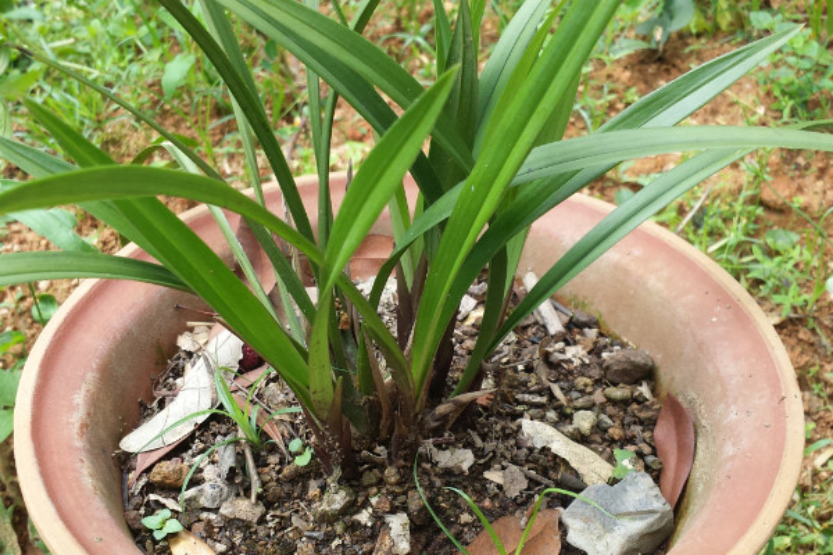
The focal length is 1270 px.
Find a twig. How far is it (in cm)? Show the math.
Pixel: (250, 466)
Endpoints: (239, 426), (256, 501)
Size in the image = √((256 − 239)² + (501 − 426)²) = 77 px
Real size ≈ 4.0 cm
Distance from the camera = focal length × real size ÷ size in the image = 1270 × 4.0 ÷ 77 = 66.0 cm
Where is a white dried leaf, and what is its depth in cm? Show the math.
Pixel: (188, 398)
Endpoints: (140, 451), (238, 339)
Size in the image = √((238 − 140)² + (451 − 339)²) = 149 px
Real size ≈ 8.2 cm
Distance from the camera = focal length × real size ÷ size in the image = 1270 × 8.2 ÷ 149 = 69.9 cm
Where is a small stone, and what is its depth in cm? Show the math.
Pixel: (628, 366)
Endpoints: (604, 369), (653, 362)
Size in the image = √((653 − 604)² + (369 − 362)²) = 49 px
Real size ≈ 2.7 cm
Distance from the camera = focal length × real size ÷ size in the image = 1270 × 2.7 ÷ 49 = 70.0 cm
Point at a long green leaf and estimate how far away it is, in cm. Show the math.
Pixel: (621, 228)
Endpoints: (493, 339), (749, 150)
Size in the image = √((749 − 493)² + (339 − 150)²) = 318 px
Real size ≈ 15.0 cm
Distance from the camera = focal length × real size ÷ size in the image = 1270 × 15.0 ÷ 318 = 59.9 cm
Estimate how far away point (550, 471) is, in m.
0.673
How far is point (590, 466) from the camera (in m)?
0.671
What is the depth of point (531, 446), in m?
0.681
